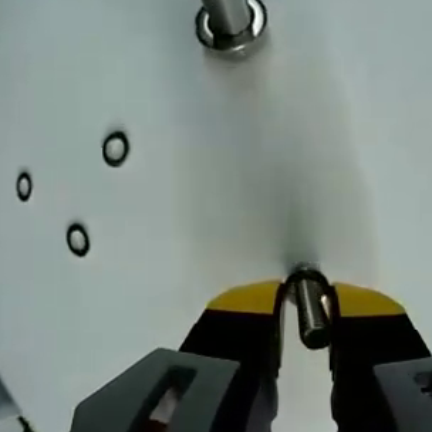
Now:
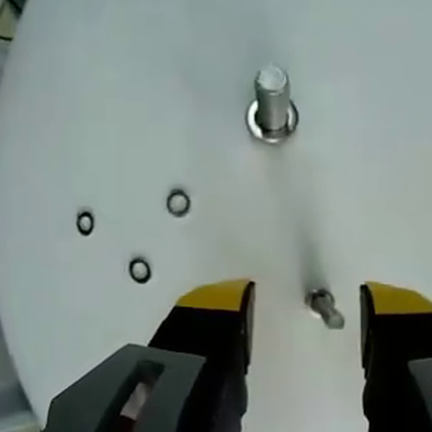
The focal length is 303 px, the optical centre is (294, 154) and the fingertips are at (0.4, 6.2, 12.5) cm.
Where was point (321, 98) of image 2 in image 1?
[302, 0]
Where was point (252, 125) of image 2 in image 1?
[204, 33]
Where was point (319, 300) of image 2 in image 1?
[295, 286]
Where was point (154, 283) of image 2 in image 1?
[92, 255]
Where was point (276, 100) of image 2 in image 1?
out of view
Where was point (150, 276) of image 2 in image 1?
[88, 247]
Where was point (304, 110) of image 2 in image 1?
[276, 14]
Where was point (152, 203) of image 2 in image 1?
[89, 152]
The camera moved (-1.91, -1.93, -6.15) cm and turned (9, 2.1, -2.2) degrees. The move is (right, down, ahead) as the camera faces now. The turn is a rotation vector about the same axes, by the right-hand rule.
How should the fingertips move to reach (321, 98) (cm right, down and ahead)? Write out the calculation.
In image 1: (302, 0)
Lens distortion: too large to triangulate
Estimated depth ≈ 22.7 cm
Right of the camera = (x - centre x) * depth / focal length = (321 - 294) * 22.7 / 303 = 2.0 cm
Down from the camera = (y - centre y) * depth / focal length = (98 - 154) * 22.7 / 303 = -4.2 cm
Offset = (right, down, depth) - fingertips = (2.0, -4.2, 22.7) - (0.4, 6.2, 12.5) = (1.6, -10.4, 10.2) cm
Between the fingers? no
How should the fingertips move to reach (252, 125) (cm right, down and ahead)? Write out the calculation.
In image 1: (204, 33)
Lens distortion: too large to triangulate
Estimated depth ≈ 20.5 cm
Right of the camera = (x - centre x) * depth / focal length = (252 - 294) * 20.5 / 303 = -2.8 cm
Down from the camera = (y - centre y) * depth / focal length = (125 - 154) * 20.5 / 303 = -2.0 cm
Offset = (right, down, depth) - fingertips = (-2.8, -2.0, 20.5) - (0.4, 6.2, 12.5) = (-3.2, -8.2, 8.0) cm
Between the fingers? no
